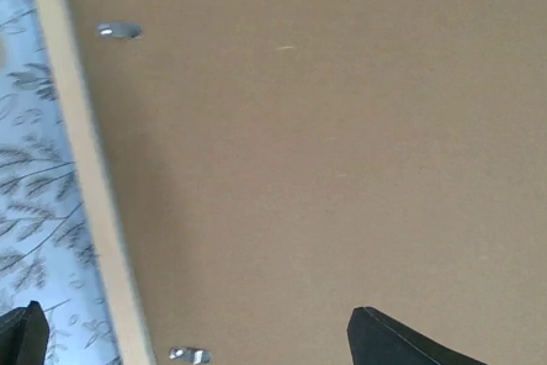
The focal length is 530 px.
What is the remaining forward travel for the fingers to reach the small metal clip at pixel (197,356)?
6.4 cm

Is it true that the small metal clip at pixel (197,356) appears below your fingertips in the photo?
yes

